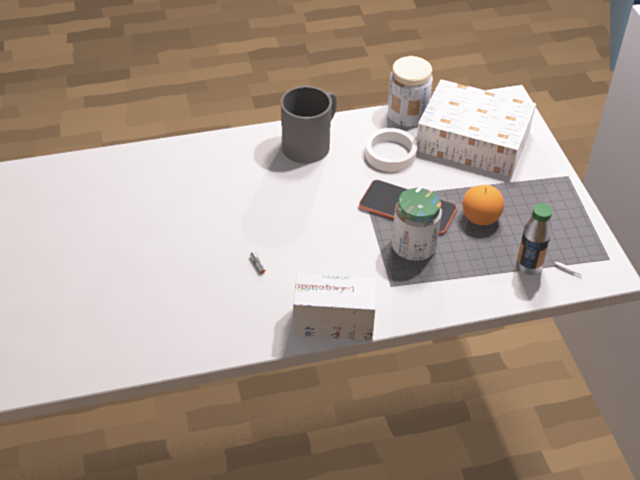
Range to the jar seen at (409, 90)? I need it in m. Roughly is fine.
1.9 m.

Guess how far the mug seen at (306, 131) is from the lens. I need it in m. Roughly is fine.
Approximately 1.8 m.

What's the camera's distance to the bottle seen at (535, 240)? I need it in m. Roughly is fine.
Around 1.6 m.

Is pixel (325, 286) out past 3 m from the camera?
No

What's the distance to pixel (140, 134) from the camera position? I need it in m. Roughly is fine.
It's about 3.1 m away.

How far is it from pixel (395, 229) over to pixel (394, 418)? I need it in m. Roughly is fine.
Somewhere around 0.8 m.

